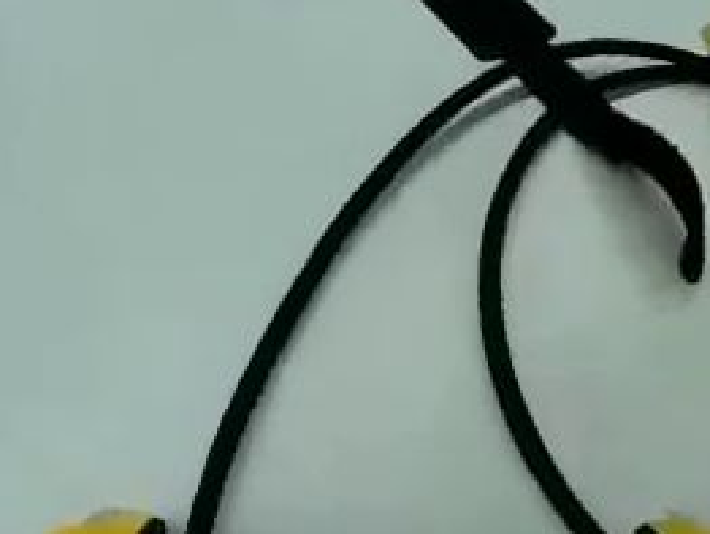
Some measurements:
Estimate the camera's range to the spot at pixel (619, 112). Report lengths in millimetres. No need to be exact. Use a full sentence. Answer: From the viewpoint of this photo, the spot at pixel (619, 112) is 162 mm away.
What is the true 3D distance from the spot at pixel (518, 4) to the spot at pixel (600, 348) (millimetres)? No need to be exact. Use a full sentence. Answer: The spot at pixel (600, 348) lies at a distance from the spot at pixel (518, 4) of about 131 mm.
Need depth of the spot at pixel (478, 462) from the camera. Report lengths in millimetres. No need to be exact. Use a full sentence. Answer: The spot at pixel (478, 462) lies at roughly 127 mm from the camera.
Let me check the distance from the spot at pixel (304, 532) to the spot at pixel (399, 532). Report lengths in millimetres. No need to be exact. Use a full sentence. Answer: Measured in 3D, the distance from the spot at pixel (304, 532) to the spot at pixel (399, 532) is 22 mm.
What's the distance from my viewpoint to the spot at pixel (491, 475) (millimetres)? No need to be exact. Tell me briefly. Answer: The spot at pixel (491, 475) sits 125 mm from the camera.
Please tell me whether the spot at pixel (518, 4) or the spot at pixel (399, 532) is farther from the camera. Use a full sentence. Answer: Of the spot at pixel (518, 4) and the spot at pixel (399, 532), the one sitting further away is the spot at pixel (518, 4).
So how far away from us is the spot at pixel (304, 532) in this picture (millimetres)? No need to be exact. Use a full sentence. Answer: Relative to the camera, the spot at pixel (304, 532) sits at a depth of 122 mm.
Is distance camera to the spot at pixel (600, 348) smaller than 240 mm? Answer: yes
